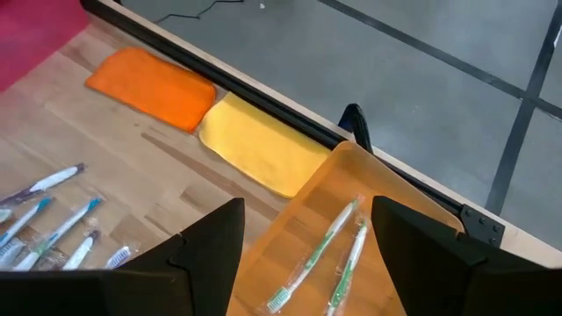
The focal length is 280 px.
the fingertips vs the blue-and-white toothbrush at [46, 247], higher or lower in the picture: higher
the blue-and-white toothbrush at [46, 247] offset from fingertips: left: 31.6 centimetres / down: 17.6 centimetres / forward: 19.8 centimetres
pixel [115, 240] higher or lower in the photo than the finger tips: lower
